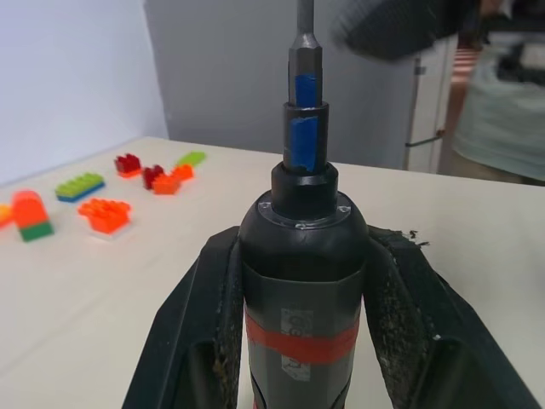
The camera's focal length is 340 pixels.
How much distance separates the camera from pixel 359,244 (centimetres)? 7.9 centimetres or so.
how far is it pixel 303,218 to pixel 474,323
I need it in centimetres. The distance is about 3.9 centimetres.
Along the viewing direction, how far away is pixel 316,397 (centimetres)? Estimated at 9.5 centimetres.
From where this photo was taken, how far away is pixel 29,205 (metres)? Depth: 0.379 metres.
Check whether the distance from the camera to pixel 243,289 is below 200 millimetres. yes
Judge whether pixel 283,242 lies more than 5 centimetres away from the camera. yes
